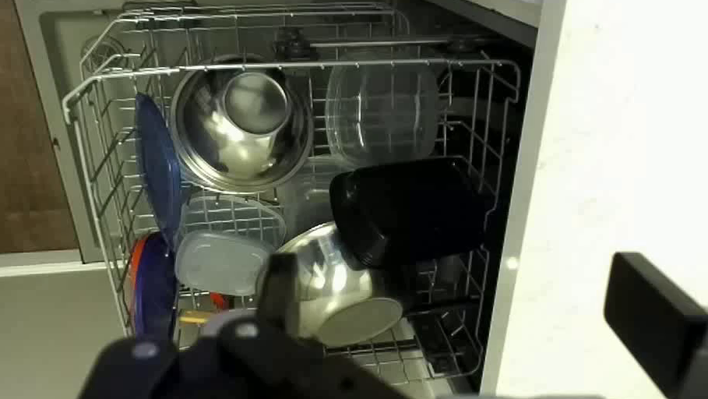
[INFO] pixel x=280, y=234 depth (from camera) (m): 0.85
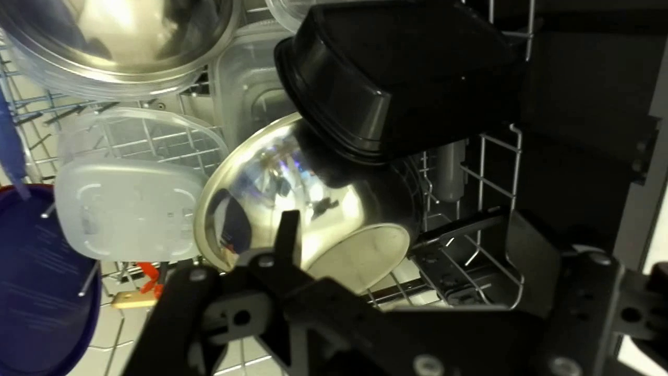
[INFO] the steel mixing bowl near x=271, y=182 depth (from camera) (m): 0.36
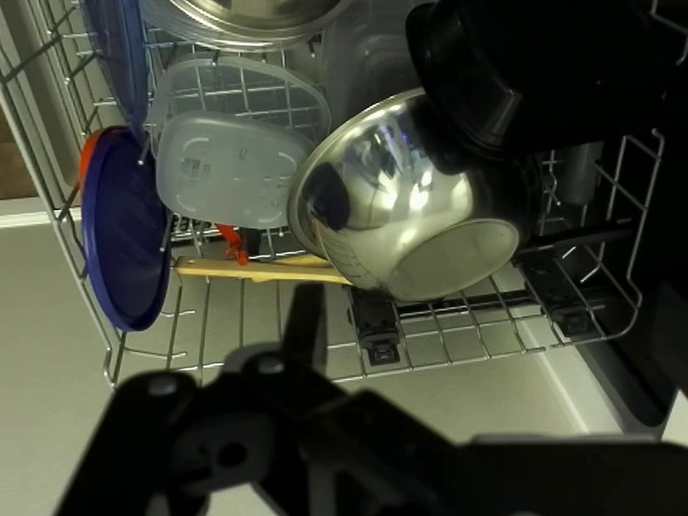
[INFO] the steel mixing bowl near x=412, y=202 depth (from camera) (m): 0.54
